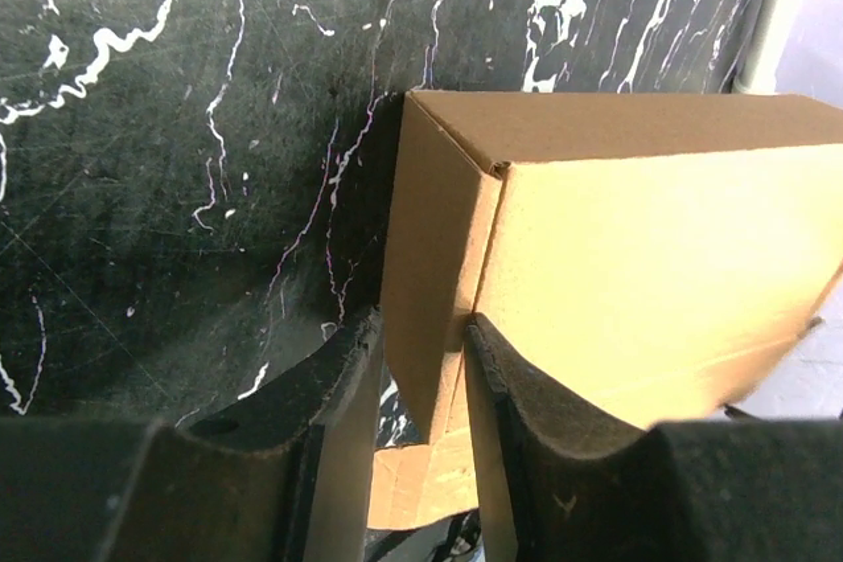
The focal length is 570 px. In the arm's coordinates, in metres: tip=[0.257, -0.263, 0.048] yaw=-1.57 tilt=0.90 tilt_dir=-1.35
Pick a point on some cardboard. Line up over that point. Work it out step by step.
Cardboard: pixel (648, 224)
Going straight down, the gripper lands at: (420, 323)
Gap right in the image ~ 0.055 m
Gap up in the image ~ 0.017 m
Image right, in the arm's axes = (cos(yaw), sin(yaw)) = (cos(-1.57), sin(-1.57)) = (0.001, -1.000)
Image up, in the arm's axes = (-sin(yaw), cos(yaw)) = (1.000, 0.001)
Move = gap right * image right + gap up * image up = 0.055 * (0.001, -1.000) + 0.017 * (1.000, 0.001) = (0.017, -0.055) m
Target = tip + move = (0.257, -0.263) + (0.017, -0.055) = (0.274, -0.318) m
Length of the move = sqrt(0.017**2 + (-0.055)**2) = 0.058 m
Lined up before the move (within 0.02 m)? 0.058 >= 0.02, so no
